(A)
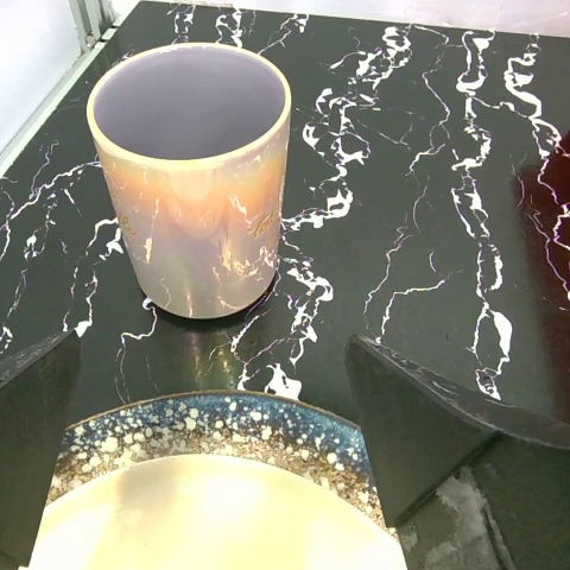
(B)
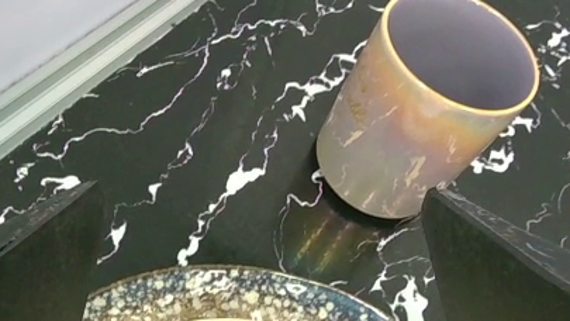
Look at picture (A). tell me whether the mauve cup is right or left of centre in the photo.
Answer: Left.
